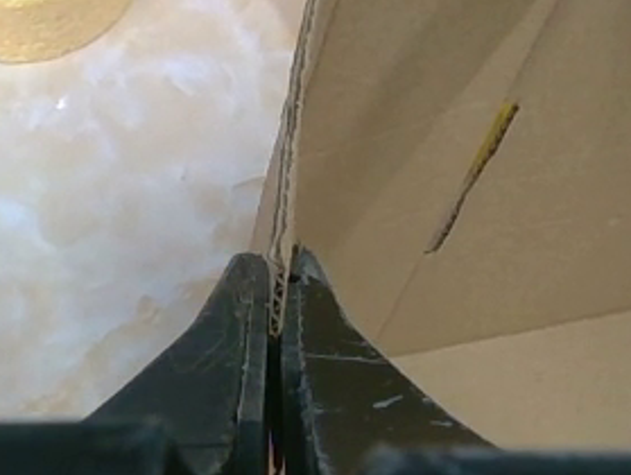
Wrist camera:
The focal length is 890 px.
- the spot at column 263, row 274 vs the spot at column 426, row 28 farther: spot at column 426, row 28
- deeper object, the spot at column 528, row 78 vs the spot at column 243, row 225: spot at column 243, row 225
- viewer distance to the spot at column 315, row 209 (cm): 21
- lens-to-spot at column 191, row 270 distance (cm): 30
